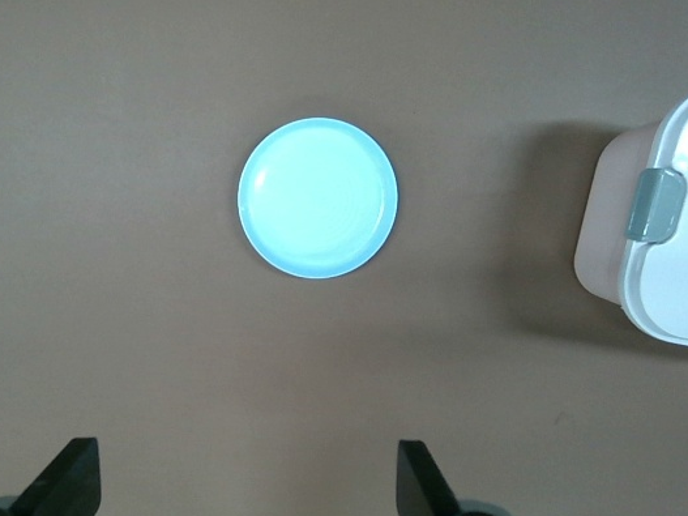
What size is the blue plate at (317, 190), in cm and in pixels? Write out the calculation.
Physical size: about 18.6 cm
Edges: (261, 255), (374, 141)
Size in pixels = sqrt((374 - 261)^2 + (255 - 141)^2) = 161 px
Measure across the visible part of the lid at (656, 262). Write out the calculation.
Physical size: about 18.8 cm
Edges: (656, 132), (656, 337)
Size in pixels = 337 - 132 = 205 px
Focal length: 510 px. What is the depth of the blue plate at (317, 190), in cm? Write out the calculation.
Distance from the camera = focal length * physical size / size in pixels = 510 * 18.6 / 161 = 58.9 cm
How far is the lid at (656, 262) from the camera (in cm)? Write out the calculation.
Distance from the camera = focal length * physical size / size in pixels = 510 * 18.8 / 205 = 46.8 cm
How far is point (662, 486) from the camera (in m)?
0.645
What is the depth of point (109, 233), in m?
0.623
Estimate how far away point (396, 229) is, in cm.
61.1
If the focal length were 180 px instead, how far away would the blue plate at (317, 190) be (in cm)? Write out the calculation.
Distance from the camera = focal length * physical size / size in pixels = 180 * 18.6 / 161 = 20.8 cm
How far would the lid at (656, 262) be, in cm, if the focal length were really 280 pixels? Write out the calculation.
Distance from the camera = focal length * physical size / size in pixels = 280 * 18.8 / 205 = 25.7 cm
